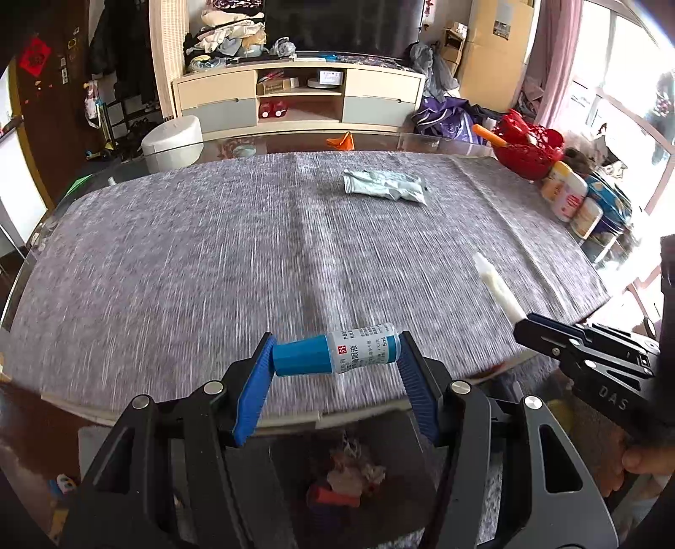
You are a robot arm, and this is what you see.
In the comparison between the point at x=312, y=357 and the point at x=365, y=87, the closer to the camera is the point at x=312, y=357.
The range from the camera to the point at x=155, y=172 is 382 mm.
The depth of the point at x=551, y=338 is 119 mm.
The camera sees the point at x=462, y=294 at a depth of 248 mm.
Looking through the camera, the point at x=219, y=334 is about 200 mm away.
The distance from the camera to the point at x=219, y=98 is 1097 mm.
